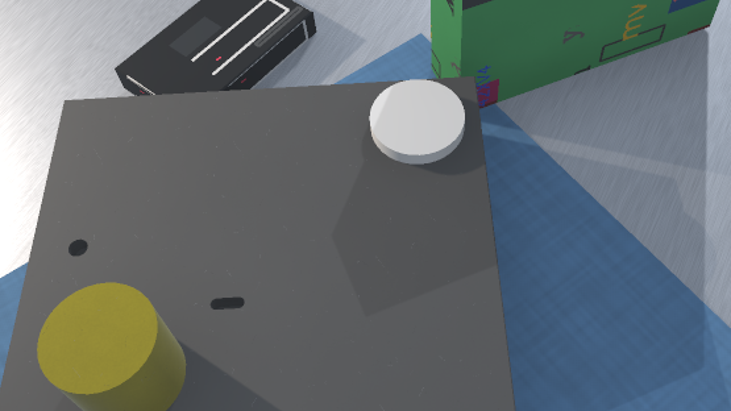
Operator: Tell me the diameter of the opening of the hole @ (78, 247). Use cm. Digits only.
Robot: 0.8
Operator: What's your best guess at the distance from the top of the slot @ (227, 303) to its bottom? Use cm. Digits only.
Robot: 0.8
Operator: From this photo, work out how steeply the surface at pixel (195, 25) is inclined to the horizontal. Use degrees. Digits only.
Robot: 0
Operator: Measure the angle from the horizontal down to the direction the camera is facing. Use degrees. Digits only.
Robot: 58
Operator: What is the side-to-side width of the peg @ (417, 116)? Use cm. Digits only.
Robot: 4.1
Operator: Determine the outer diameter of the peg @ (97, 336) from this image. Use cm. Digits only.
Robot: 3.9
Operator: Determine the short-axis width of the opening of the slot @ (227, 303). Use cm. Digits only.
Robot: 0.5
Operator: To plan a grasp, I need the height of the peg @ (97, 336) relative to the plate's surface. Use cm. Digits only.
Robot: 3.7
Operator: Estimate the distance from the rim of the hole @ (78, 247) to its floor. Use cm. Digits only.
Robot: 0.7
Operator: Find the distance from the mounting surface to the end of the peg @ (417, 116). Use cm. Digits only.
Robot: 0.7
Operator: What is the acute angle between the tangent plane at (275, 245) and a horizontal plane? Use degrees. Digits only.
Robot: 0
